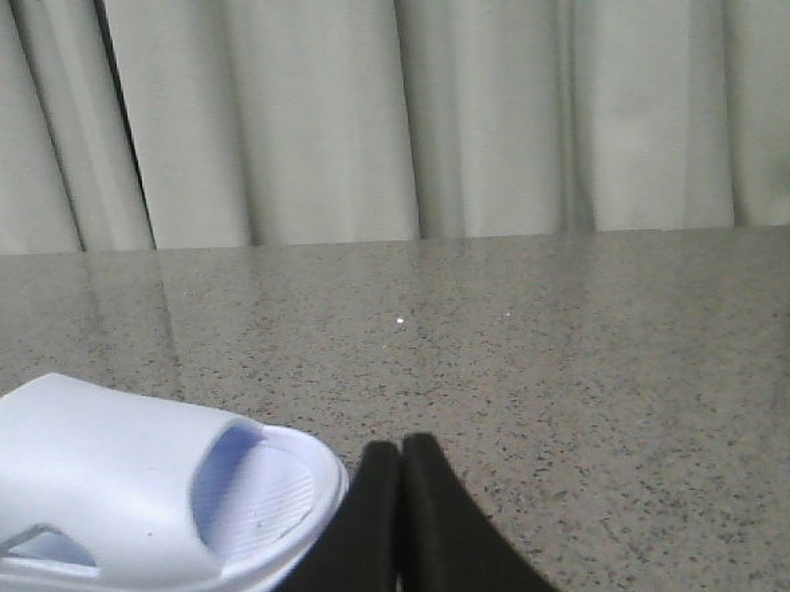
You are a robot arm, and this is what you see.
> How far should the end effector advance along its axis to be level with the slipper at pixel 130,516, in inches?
Around 2.9 inches.
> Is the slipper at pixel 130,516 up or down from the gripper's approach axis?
Down.
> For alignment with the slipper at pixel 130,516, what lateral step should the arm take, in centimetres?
Left 8.4 centimetres.
